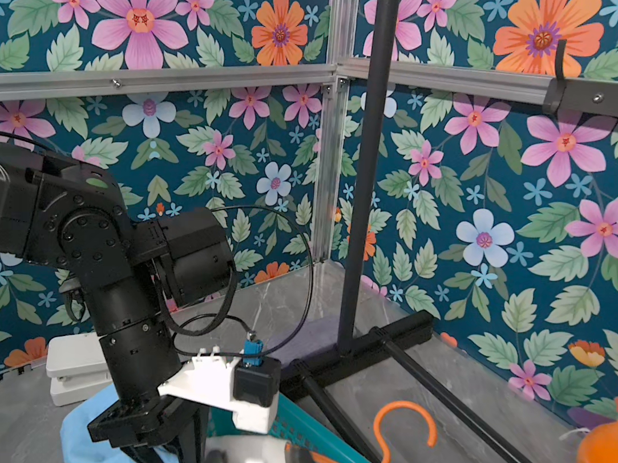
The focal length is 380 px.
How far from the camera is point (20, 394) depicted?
1.656 ft

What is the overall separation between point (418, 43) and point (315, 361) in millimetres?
490

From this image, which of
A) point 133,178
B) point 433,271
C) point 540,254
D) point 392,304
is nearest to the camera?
point 540,254

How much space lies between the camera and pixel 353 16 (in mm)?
744

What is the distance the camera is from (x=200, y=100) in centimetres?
65.5

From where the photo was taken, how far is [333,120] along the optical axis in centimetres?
81.1

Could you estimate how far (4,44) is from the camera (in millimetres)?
452

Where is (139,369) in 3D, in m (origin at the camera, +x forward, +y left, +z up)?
(0.263, 0.125, -0.096)

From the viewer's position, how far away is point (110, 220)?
0.24 metres

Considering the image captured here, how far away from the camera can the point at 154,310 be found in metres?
0.28

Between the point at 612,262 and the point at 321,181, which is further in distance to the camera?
the point at 321,181

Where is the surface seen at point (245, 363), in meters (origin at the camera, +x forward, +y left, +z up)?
(0.275, 0.047, -0.091)

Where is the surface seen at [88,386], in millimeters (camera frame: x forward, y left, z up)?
(511, 324, -214)

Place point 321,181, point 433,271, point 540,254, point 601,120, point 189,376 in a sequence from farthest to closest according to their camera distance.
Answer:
point 321,181 > point 433,271 > point 540,254 > point 601,120 > point 189,376

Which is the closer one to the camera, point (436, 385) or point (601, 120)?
point (601, 120)

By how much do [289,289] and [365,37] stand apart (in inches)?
18.07

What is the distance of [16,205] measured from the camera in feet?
0.69

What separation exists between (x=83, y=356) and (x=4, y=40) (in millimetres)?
409

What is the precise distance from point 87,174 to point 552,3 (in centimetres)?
54.5

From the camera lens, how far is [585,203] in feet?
1.73

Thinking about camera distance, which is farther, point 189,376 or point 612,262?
point 612,262

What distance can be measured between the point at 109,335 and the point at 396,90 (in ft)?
2.00

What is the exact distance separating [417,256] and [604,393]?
0.991 ft
